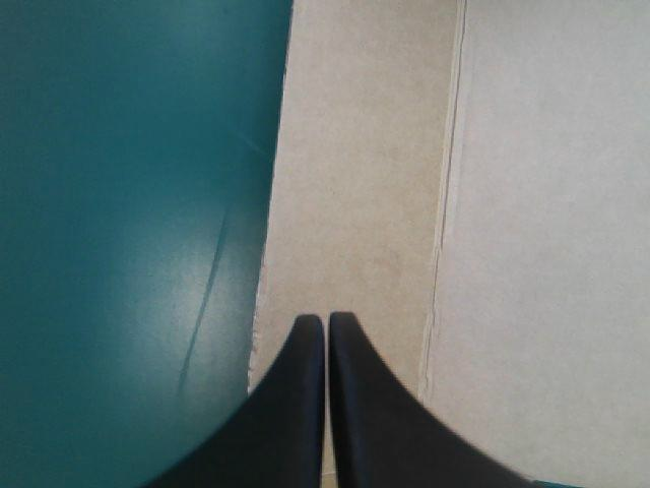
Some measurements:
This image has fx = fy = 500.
Prompt: Range to the point @ (365, 184)? In m, please. No need to be exact. Just the number.
Response: 0.26

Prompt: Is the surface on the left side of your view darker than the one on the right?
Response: Yes, it's darker

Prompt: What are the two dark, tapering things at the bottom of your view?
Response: Your gripper's fingers

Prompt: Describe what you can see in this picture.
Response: Two dark, tapering gripper fingers point up from the bottom edge over a flat, pale brown cardboard surface with a crease running along it, next to a smooth dark teal surface on the left.

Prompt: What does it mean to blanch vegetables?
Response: Boil them briefly, then cool them in ice water

Prompt: Work out how far the spot at (385, 138) is from the camera's viewpoint. In m, please. No need to be exact. Just the number.
Response: 0.27

